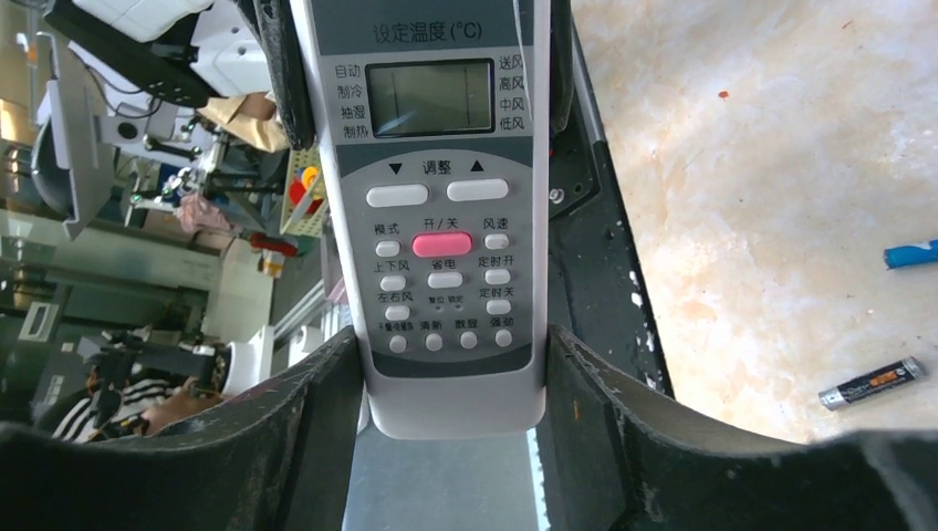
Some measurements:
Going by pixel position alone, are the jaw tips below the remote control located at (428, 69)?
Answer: Yes.
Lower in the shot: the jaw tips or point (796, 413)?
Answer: Point (796, 413).
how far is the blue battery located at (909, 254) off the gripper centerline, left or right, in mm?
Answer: Right by 208 millimeters.
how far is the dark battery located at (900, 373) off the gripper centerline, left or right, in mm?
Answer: Right by 198 millimeters.
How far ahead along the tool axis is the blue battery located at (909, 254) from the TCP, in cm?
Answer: 6.5 centimeters.
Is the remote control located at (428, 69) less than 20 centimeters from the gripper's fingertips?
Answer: Yes.
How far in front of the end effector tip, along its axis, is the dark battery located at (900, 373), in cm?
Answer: 2.0 centimeters.
